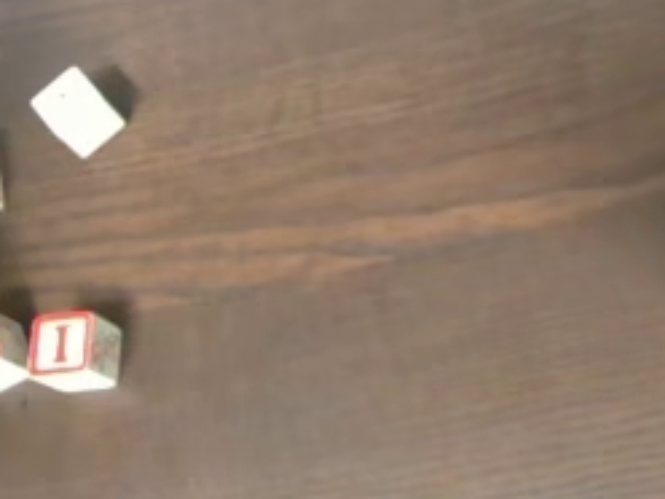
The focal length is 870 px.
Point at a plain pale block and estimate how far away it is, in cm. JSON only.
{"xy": [71, 103], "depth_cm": 45.6}
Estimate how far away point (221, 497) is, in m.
0.399
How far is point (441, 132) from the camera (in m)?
0.447
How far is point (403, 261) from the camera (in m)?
0.425
